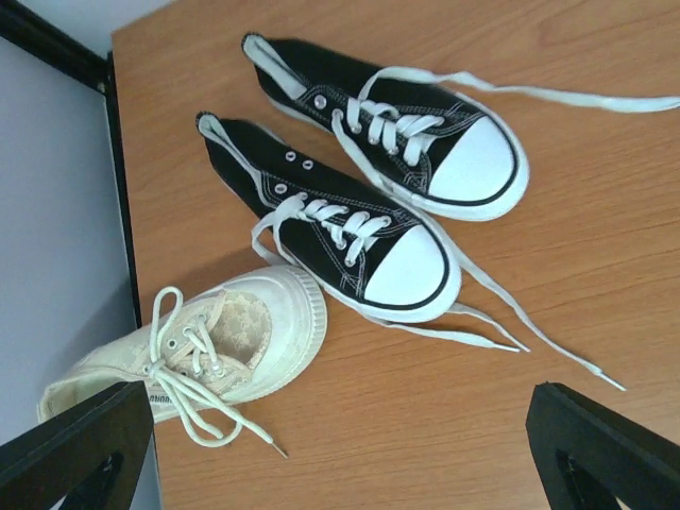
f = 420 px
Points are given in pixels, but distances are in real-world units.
- need distance the spot at [51, 471] to the spot at [300, 291]
Reply in plain English.
- Straight line: 10.0 in.
- Distance of the cream shoe at [213, 345] relative to the spot at [342, 292]? Reply in plain English.
- About 4.3 in.
- How far do you reckon the spot at [459, 149] is from the spot at [131, 358]? Reply in plain English.
- Looks like 11.8 in.
